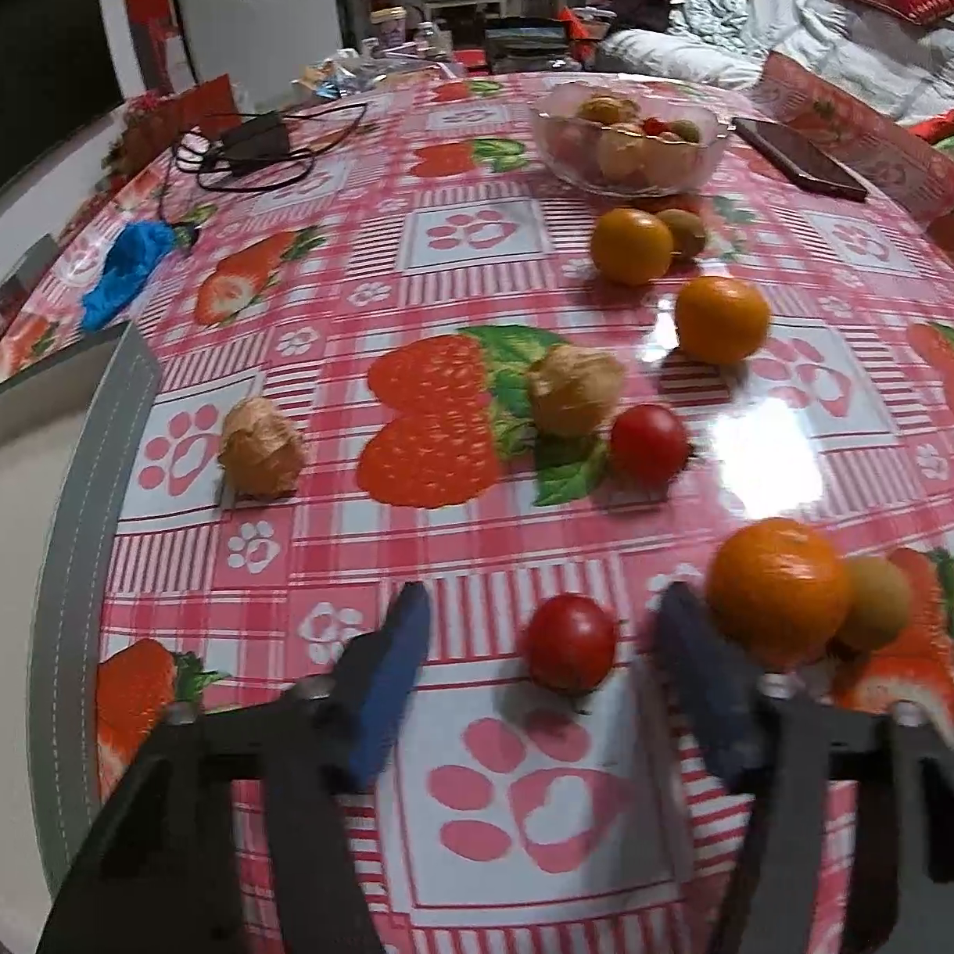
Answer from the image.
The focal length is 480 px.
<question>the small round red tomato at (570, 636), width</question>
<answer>about 21mm</answer>
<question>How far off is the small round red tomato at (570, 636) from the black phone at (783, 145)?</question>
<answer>about 440mm</answer>
